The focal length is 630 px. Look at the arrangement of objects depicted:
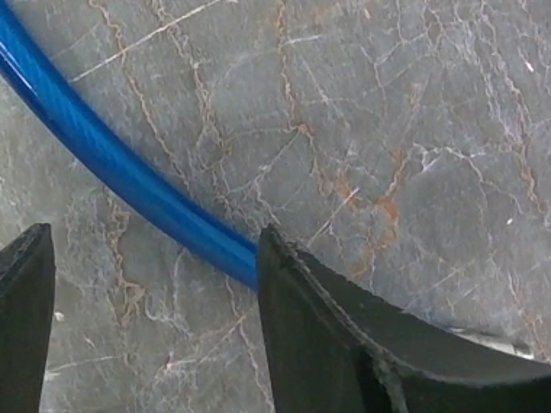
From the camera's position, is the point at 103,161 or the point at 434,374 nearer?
the point at 434,374

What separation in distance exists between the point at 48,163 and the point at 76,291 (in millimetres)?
39

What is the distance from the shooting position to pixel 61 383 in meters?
0.184

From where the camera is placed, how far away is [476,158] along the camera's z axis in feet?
0.694

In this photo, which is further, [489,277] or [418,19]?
[489,277]

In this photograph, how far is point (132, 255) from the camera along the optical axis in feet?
0.592

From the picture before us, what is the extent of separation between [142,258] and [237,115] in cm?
5.0

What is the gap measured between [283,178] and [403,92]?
0.147 feet

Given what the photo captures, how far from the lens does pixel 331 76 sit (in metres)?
0.186

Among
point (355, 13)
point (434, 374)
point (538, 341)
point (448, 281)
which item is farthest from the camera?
point (538, 341)

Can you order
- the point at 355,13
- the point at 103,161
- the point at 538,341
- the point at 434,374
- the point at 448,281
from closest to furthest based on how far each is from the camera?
the point at 434,374, the point at 103,161, the point at 355,13, the point at 448,281, the point at 538,341

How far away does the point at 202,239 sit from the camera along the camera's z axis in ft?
0.578

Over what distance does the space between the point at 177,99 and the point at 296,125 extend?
37mm

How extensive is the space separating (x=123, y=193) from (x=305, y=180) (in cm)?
5.6

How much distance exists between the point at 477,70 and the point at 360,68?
39 mm

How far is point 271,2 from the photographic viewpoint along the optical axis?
173 mm

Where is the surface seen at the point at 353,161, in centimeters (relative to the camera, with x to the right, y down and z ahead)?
(2.2, -1.4, 19.6)

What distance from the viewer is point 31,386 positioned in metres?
0.114

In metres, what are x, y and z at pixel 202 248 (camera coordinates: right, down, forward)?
(-0.021, 0.012, 0.177)

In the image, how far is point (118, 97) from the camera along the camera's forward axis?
0.166m

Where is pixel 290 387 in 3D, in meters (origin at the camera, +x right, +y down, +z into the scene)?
(0.002, 0.032, 0.115)

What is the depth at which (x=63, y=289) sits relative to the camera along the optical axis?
6.92 inches

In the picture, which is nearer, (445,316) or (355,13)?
(355,13)
